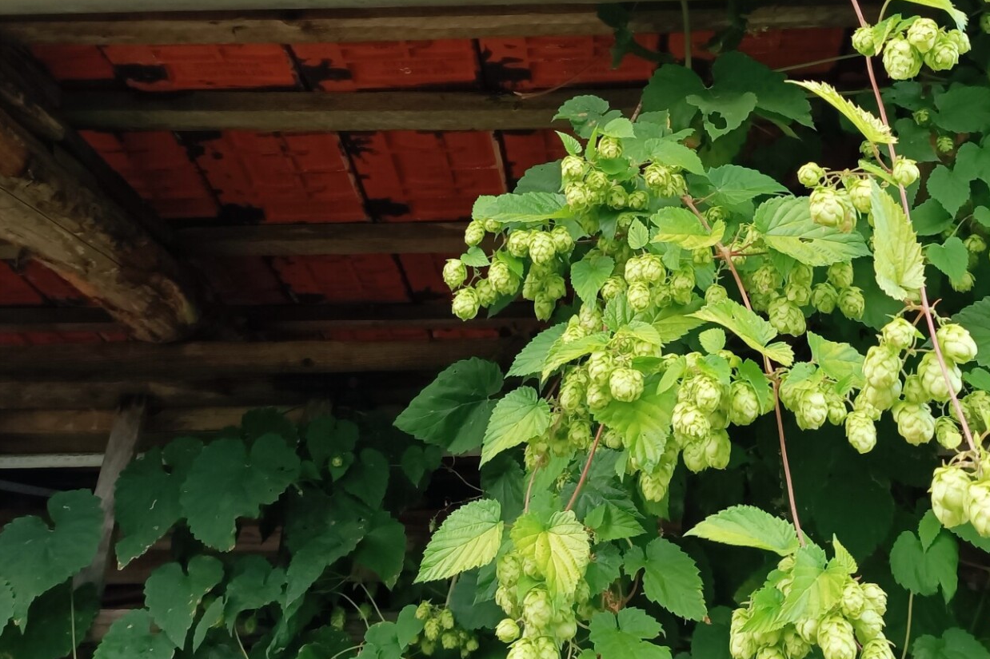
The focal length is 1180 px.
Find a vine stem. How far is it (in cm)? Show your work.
Position in the image: (771, 379)
Opposite edges: (688, 195), (802, 541)
Apparent size = √((802 - 688)² + (541 - 195)²) = 364 px
True size ≈ 35.7 cm
Depth = focal length · true size / apparent size = 1180 · 35.7 / 364 = 115.7 cm
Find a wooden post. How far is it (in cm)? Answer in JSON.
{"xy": [26, 195], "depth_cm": 167.8}
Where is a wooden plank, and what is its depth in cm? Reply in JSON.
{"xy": [397, 25], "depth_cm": 163.7}
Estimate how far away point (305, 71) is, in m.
1.799
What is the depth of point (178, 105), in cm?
183.1
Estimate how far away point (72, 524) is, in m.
2.048
